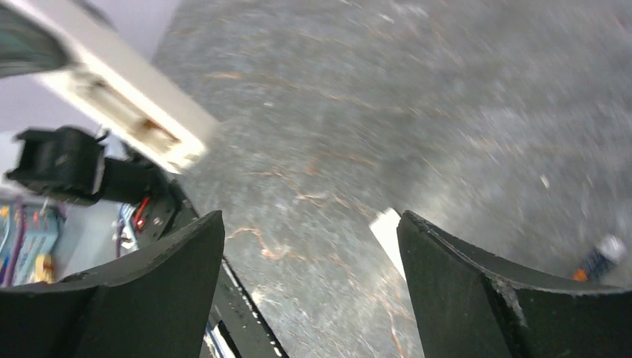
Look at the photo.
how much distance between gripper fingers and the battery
157 mm
